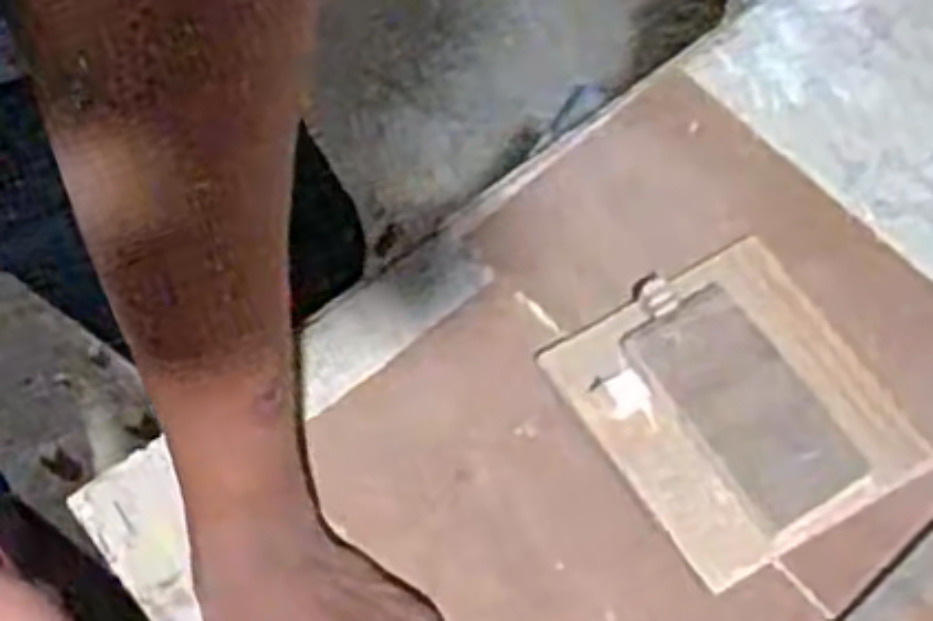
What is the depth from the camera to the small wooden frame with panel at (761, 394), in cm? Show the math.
Edge pixels: (641, 281), (828, 529)
Actual size parallel to the image plane: about 13.3 cm
Size in the image = sqrt((828 - 641)^2 + (529 - 281)^2) = 311 px
Focal length: about 1300 px
Depth = focal length * actual size / size in the image = 1300 * 13.3 / 311 = 55.6 cm
